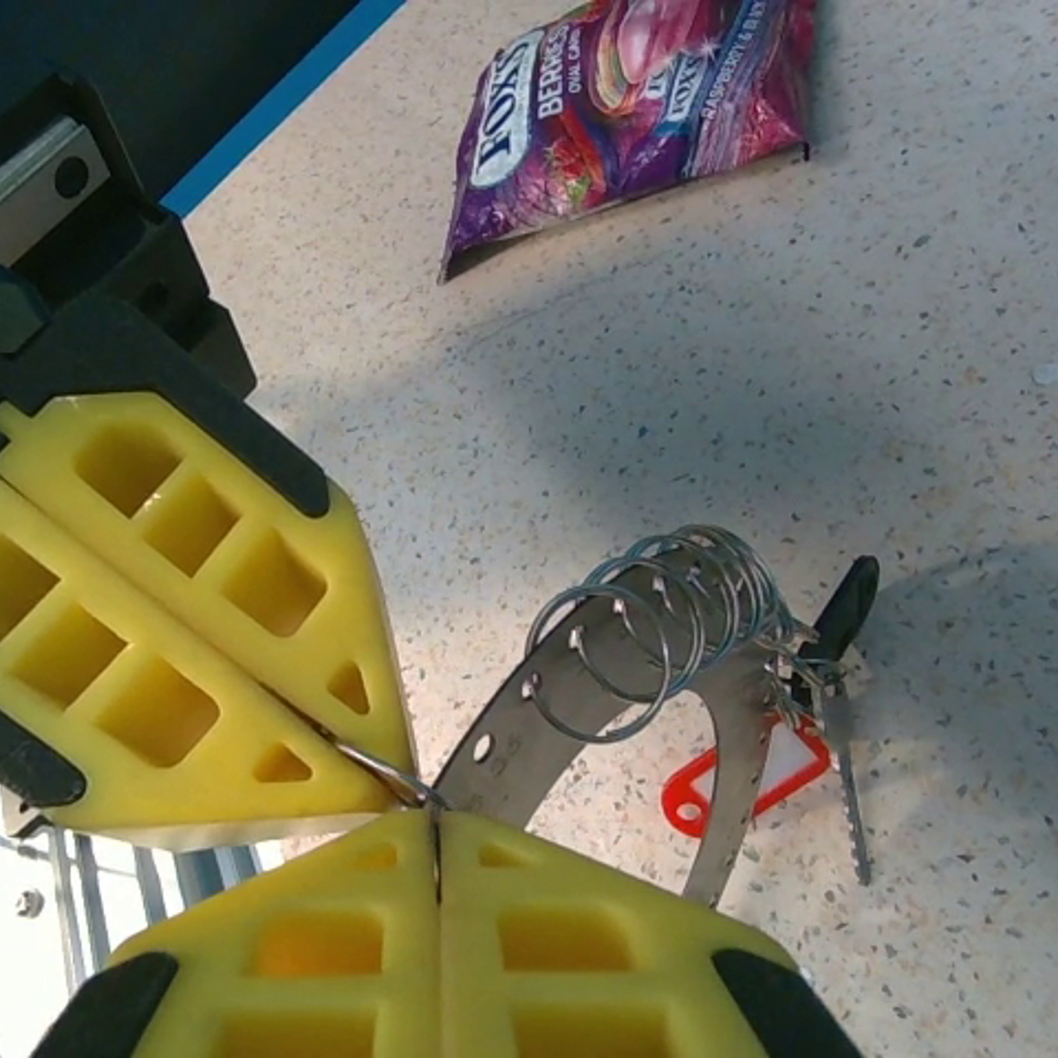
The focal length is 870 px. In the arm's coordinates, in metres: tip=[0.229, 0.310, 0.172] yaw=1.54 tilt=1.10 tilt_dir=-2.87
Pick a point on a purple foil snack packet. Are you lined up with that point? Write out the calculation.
Purple foil snack packet: pixel (624, 100)
Where the gripper would land if lowered vertically: (769, 976)
Gap right in the image ~ 0.016 m (as if seen from straight overhead; perspective puts the point's pixel left of the landing spot)
Gap up in the image ~ 0.304 m
Image right, in the arm's axes = (cos(yaw), sin(yaw)) = (cos(1.54), sin(1.54)) = (0.031, 1.000)
Image up, in the arm's axes = (-sin(yaw), cos(yaw)) = (-1.000, 0.031)
Move = gap right * image right + gap up * image up = 0.016 * (0.031, 1.000) + 0.304 * (-1.000, 0.031) = (-0.304, 0.025) m
New position = tip + move = (0.229, 0.310) + (-0.304, 0.025) = (-0.075, 0.335) m
Length of the move = sqrt((-0.304)**2 + 0.025**2) = 0.305 m
Lined up (within 0.02 m)? 0.305 >= 0.02, so no
